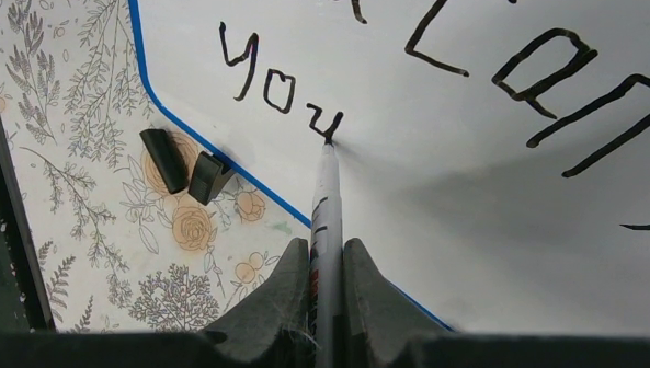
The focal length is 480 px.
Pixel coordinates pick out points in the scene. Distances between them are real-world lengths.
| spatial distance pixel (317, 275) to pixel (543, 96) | 0.078 m |
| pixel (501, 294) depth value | 0.187 m |
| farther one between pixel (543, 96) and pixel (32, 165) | Pixel (32, 165) |
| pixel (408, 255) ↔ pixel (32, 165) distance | 0.259 m |
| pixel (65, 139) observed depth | 0.310 m |
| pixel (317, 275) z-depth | 0.126 m |
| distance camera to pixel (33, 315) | 0.313 m |
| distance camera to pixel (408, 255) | 0.209 m |
